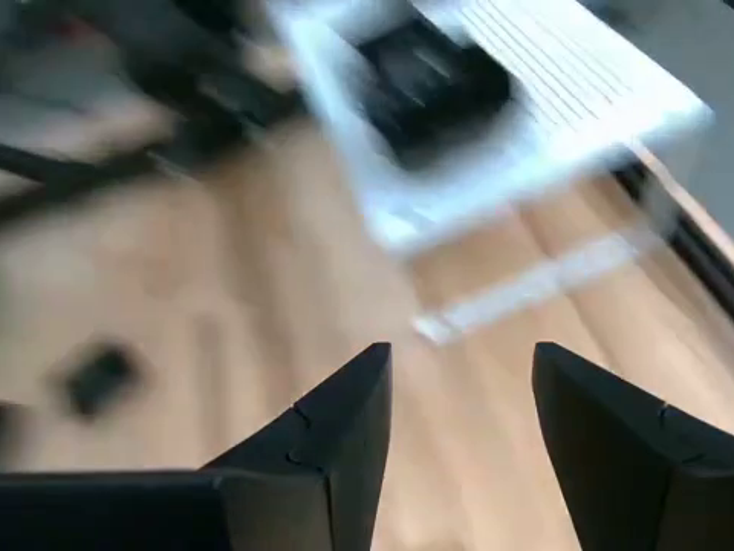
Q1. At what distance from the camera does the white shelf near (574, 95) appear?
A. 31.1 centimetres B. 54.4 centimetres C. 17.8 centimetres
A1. A

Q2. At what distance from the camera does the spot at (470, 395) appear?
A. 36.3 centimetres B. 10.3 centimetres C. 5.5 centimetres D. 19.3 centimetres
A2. A

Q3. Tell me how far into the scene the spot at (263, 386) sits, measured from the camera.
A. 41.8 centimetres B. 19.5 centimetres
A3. A

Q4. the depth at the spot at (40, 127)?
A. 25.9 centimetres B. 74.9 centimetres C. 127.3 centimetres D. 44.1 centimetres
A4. B

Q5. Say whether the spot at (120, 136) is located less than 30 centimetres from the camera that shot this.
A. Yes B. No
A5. B

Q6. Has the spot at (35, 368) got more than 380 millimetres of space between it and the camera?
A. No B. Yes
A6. B

